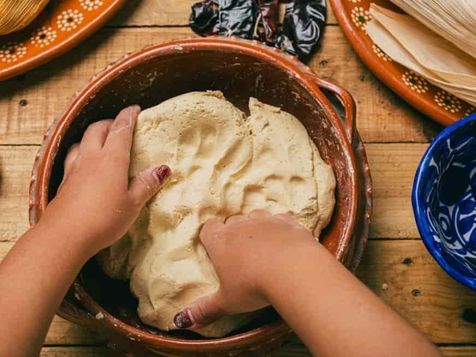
The camera sees the masa dough at a depth of 623 millimeters.
The distance between the lens and the dried chili pepper located at column 302, row 0 is 707 millimeters.
The camera sees pixel column 173, row 286 at a depth of 609 millimeters.
From the lens, pixel column 400, row 252 is about 680 millimeters away.
